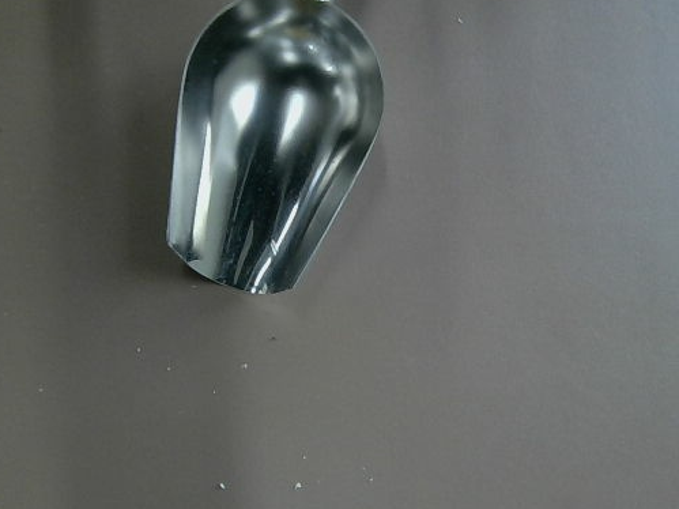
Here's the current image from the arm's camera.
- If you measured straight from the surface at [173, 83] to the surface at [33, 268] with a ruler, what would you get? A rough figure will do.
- about 123 mm
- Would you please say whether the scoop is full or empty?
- Empty
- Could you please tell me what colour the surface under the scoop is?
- Greyish brown
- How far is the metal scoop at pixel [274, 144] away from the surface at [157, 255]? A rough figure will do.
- about 88 mm
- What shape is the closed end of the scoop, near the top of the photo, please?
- Rounded
